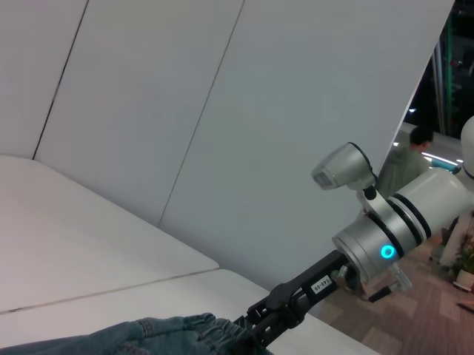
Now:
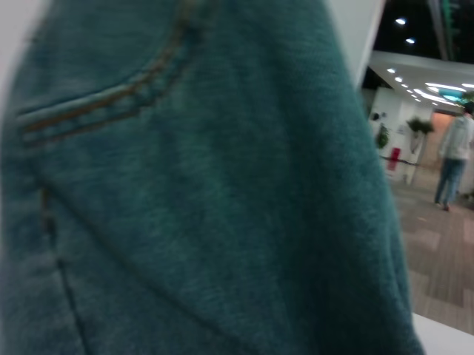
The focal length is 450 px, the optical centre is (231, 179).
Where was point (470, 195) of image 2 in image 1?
[450, 268]
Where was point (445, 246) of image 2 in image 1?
[421, 315]
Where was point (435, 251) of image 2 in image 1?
[411, 317]
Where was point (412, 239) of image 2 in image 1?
[391, 303]
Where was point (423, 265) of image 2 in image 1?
[398, 329]
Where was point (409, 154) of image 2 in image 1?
hidden
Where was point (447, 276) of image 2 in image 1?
[419, 343]
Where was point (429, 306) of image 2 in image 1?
out of view
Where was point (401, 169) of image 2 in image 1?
hidden
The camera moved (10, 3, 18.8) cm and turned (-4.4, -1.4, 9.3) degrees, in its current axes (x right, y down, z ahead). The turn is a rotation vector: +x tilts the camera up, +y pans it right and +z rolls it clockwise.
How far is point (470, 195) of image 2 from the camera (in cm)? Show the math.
In image 1: (450, 268)
Lens distortion: small
With the camera's turn undone = (450, 268) rotated by (4.4, 1.4, -9.3) degrees = (470, 196)
Shift in y = 196 - 195 = 1 px, too small to triangulate
Depth by eye ≈ 527.9 cm
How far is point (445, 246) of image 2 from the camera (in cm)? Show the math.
In image 1: (421, 315)
Lens distortion: small
With the camera's turn undone = (421, 315) rotated by (4.4, 1.4, -9.3) degrees = (447, 247)
Shift in x = 447 - 445 = 2 px, too small to triangulate
Depth by eye ≈ 335.5 cm
